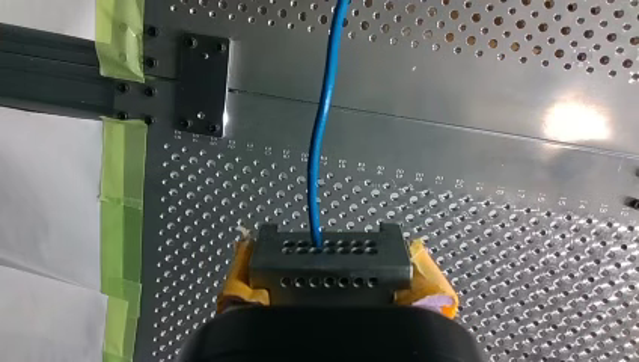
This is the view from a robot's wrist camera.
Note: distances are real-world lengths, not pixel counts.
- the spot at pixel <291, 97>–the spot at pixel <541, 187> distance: 0.264 m
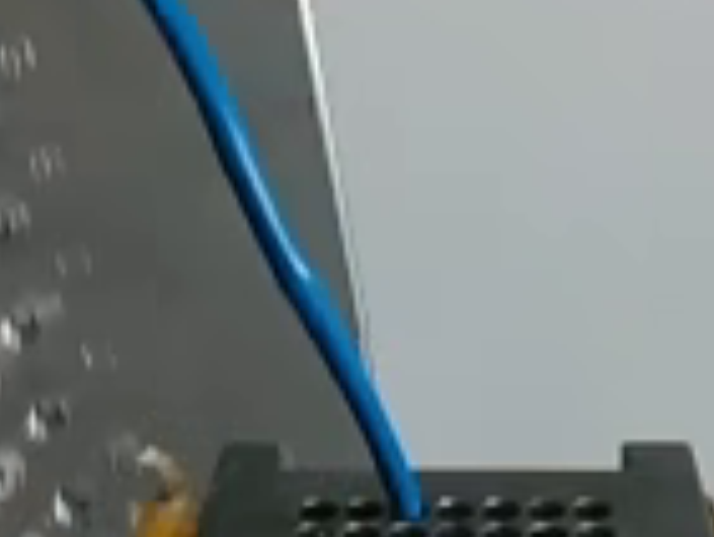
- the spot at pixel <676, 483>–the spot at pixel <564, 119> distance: 0.821 m
